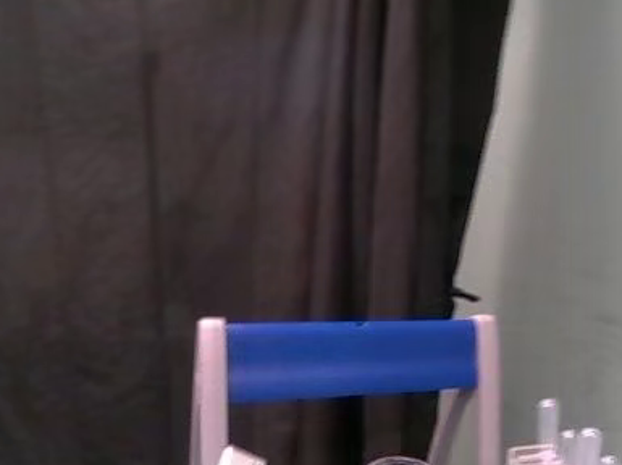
The real-world width of the blue padded bar is close to 70 millimetres.
Measured from the camera, the blue padded bar is 586 millimetres away.
The estimated length of the blue padded bar is 251 millimetres.
